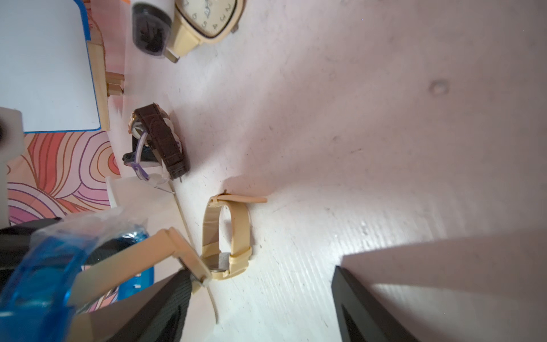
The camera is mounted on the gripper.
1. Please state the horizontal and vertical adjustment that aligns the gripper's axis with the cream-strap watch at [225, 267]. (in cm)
3.2 cm to the left, then 3.8 cm down
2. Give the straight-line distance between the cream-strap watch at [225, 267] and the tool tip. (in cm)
6.1 cm
